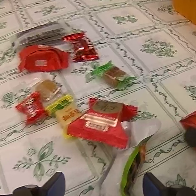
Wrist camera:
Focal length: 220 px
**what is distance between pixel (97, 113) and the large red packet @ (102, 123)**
1.0 cm

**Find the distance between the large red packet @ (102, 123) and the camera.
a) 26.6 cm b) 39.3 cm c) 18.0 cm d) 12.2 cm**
c

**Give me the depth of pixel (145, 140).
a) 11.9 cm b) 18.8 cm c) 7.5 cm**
b

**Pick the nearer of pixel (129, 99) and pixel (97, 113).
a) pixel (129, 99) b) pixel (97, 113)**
b

